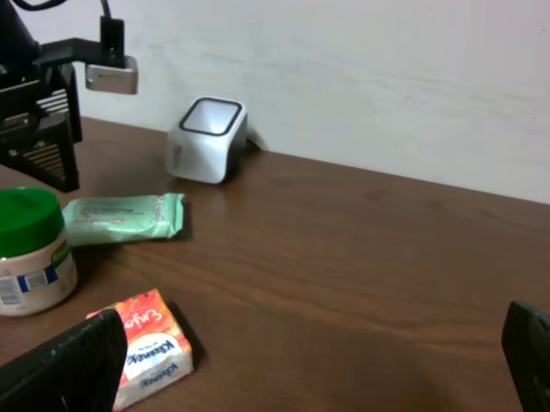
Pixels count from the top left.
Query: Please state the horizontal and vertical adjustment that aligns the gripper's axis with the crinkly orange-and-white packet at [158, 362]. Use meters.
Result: 0.10 m left, 0.12 m down
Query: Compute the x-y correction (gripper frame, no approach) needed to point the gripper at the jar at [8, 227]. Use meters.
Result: 0.21 m left, 0.05 m down
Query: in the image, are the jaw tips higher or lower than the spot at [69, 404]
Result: higher
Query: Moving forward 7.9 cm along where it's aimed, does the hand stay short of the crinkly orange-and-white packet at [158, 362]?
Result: yep
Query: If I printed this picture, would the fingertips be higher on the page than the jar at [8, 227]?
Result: nope
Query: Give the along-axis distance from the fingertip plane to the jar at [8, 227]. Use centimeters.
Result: 15 cm
